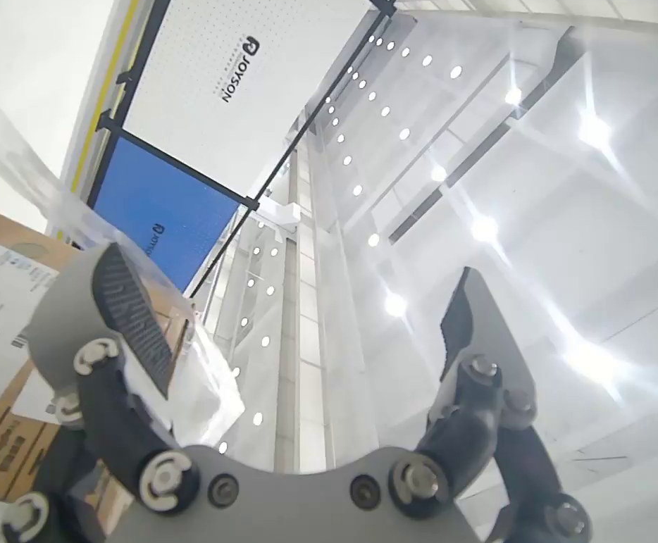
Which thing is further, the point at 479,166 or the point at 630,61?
the point at 479,166

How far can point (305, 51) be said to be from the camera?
73.96 inches

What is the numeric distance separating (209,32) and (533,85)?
929.6 cm

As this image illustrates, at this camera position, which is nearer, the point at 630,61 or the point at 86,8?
the point at 86,8

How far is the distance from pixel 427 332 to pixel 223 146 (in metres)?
7.39

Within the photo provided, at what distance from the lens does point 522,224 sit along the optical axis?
7.51 meters

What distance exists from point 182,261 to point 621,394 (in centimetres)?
647.7

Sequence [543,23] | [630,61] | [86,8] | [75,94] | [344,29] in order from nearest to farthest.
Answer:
[86,8] → [75,94] → [344,29] → [630,61] → [543,23]

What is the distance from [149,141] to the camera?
6.857 ft

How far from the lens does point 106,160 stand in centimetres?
214.2

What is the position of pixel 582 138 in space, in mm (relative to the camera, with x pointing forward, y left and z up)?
(6976, -5173, 2714)

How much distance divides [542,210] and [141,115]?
771.4 cm

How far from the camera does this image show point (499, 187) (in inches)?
324.90

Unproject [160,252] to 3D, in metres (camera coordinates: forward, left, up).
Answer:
(2.635, 1.378, 0.155)

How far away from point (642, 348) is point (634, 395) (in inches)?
27.72

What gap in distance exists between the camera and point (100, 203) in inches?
91.92

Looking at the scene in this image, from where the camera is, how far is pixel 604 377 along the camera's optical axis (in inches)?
217.85

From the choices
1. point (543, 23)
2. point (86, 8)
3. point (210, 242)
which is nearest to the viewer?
point (86, 8)

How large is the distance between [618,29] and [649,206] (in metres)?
4.47

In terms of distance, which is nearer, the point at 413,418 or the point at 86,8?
the point at 86,8

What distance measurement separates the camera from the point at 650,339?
17.042 feet

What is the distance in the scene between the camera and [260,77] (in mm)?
1937

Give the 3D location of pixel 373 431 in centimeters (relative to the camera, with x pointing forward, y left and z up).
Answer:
(853.0, -108.3, -391.8)
